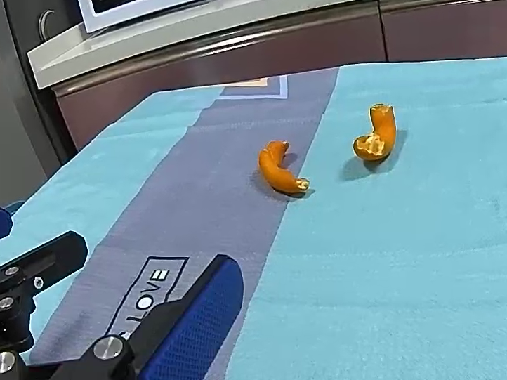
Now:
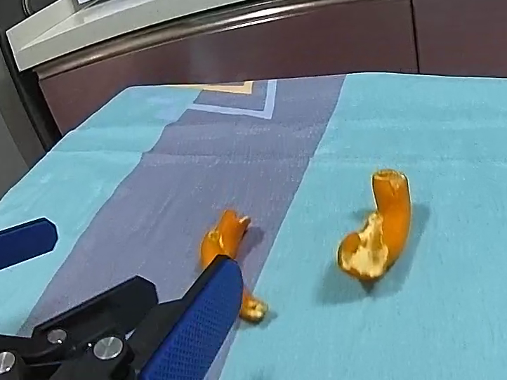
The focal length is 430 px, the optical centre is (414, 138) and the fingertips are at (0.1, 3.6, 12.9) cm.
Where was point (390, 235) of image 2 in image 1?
[384, 139]
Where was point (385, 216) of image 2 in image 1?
[379, 131]
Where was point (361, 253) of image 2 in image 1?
[367, 146]
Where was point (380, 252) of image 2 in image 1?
[379, 147]
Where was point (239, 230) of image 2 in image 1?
[282, 150]
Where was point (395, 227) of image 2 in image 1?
[387, 136]
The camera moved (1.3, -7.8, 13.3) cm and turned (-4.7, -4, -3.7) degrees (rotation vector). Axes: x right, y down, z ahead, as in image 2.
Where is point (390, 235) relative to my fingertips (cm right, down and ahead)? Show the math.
In image 1: (384, 139)
Lens distortion: small
Without the rotation = (384, 139) rotated by (4.7, 4, 3.7) degrees = (415, 103)
Parallax in y = 103 - 235 = -132 px
Pixels from centre = 103 - 138 = -35 px
Depth = (focal length · move down - pixels from centre · move ahead) / parallax = (430 · (-7.8) - (-35) · 13.3) / (-132) = (-3354 - (-465.5)) / (-132) = -2888.5 / (-132) = 21.9 cm
Right of the camera = (x - centre x) · depth / focal length = (390 - 414) · 21.9 / 430 = -1.2 cm
Down from the camera = (y - centre y) · depth / focal length = (235 - 138) · 21.9 / 430 = 4.9 cm
Offset = (right, down, depth) - fingertips = (-1.2, 4.9, 21.9) - (0.1, 3.6, 12.9) = (-1.3, 1.3, 9.0) cm
Would the fingertips close on that exact spot? no
